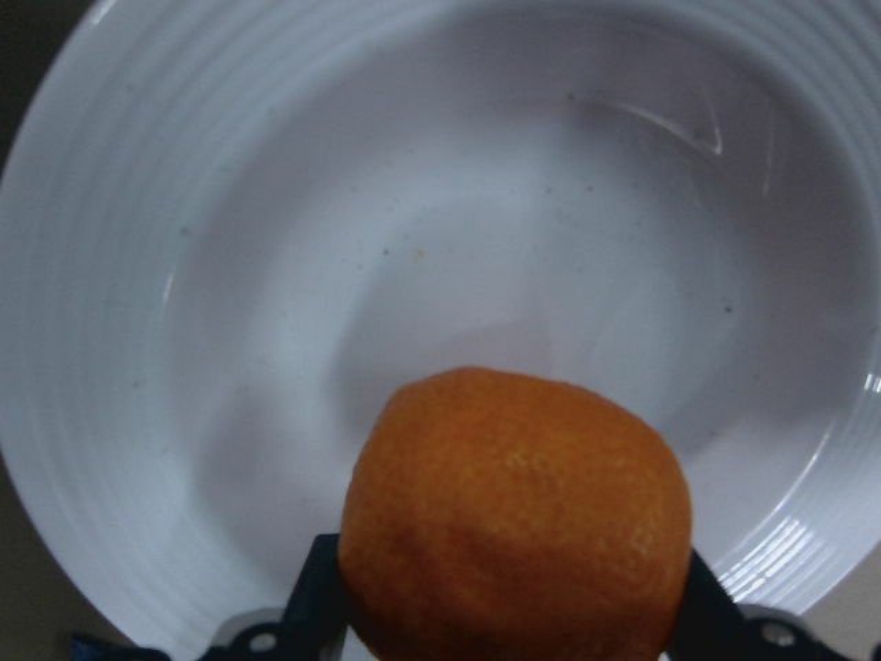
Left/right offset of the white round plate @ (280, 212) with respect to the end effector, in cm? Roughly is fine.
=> It's 5 cm left.
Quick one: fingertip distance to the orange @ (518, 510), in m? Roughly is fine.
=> About 0.04 m.
